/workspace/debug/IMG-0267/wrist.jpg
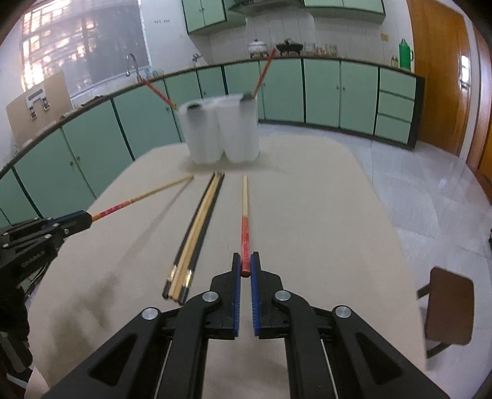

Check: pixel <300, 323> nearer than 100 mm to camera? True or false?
True

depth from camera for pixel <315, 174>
Approximately 321 mm.

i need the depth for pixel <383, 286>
Looks like 152 mm.

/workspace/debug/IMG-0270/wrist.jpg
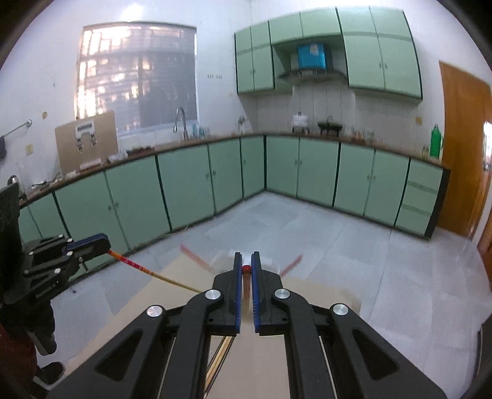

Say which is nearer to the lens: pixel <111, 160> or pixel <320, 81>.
I'd say pixel <111, 160>.

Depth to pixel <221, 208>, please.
It's 1975 mm away.

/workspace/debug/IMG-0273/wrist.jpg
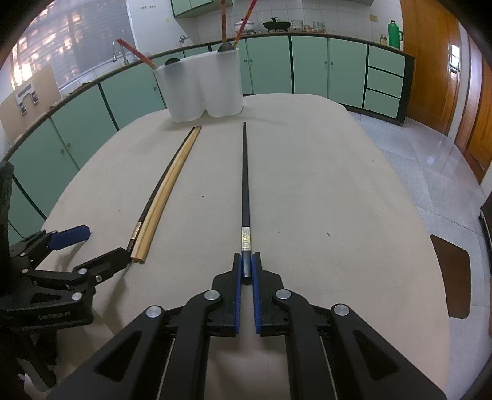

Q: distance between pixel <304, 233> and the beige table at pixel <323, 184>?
roughly 60 mm

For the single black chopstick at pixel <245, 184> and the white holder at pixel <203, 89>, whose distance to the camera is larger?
The white holder is the farther one.

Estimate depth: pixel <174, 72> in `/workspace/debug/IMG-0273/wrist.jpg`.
Around 236 mm.

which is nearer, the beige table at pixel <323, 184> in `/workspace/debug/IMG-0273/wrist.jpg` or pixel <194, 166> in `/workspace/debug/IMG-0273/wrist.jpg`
The beige table at pixel <323, 184> in `/workspace/debug/IMG-0273/wrist.jpg` is nearer the lens.

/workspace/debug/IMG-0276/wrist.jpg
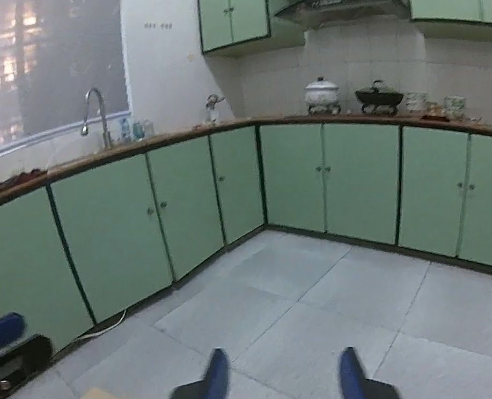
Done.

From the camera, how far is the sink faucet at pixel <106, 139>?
The sink faucet at pixel <106, 139> sits about 1785 mm away.

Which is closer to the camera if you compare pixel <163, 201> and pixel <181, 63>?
Pixel <163, 201> is in front.

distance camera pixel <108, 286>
Roughly 1419 mm.

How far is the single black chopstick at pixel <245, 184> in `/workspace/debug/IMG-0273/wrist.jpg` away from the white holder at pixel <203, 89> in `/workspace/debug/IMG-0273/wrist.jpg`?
Just about 221 mm.

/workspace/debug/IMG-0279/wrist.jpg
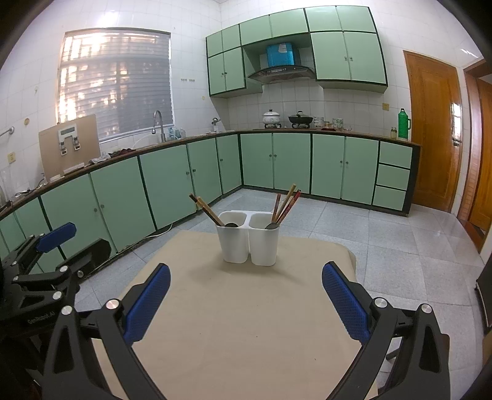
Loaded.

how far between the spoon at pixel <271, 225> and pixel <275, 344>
roughly 249 mm

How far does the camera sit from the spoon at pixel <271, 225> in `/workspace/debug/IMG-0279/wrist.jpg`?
413 mm.

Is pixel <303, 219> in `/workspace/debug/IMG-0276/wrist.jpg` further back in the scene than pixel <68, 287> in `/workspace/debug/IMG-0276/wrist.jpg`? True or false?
True

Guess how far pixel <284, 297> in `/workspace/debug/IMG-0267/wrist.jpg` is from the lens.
Somewhere near 71 mm.

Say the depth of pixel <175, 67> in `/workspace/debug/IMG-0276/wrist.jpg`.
I'd say 2268 mm.

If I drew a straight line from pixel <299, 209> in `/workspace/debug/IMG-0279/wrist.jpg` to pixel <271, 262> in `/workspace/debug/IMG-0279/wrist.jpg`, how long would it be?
About 1504 mm, straight-line.

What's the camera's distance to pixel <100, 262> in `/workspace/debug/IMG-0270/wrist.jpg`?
Estimated at 1167 mm.

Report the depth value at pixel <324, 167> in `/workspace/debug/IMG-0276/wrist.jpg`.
I'd estimate 1954 mm.

